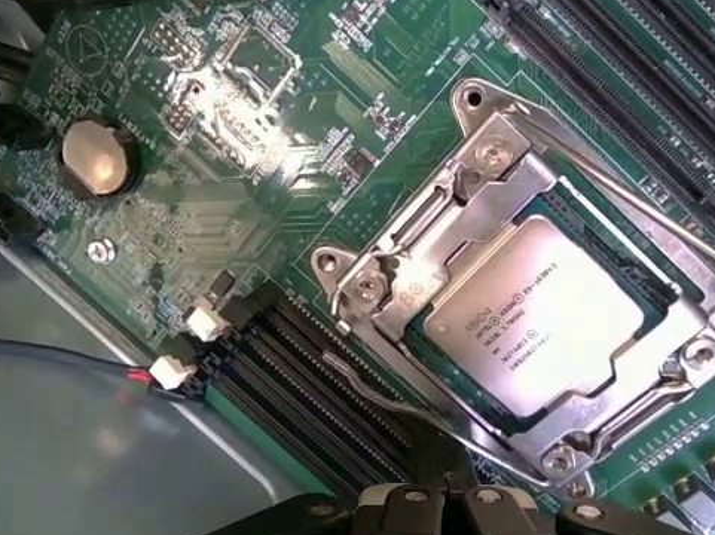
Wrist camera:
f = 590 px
* **distance from camera to pixel column 506, row 235:** 14 centimeters
* **the motherboard @ column 290, row 115 z distance from camera:** 15 centimeters
* **camera proximity pixel column 147, row 351 vs pixel column 653, row 364:** pixel column 653, row 364
* **distance from camera to pixel column 700, row 214:** 13 centimeters
* **d(the motherboard @ column 290, row 115, pixel column 653, row 364):** 11 centimeters
* **pixel column 411, row 299 depth:** 15 centimeters
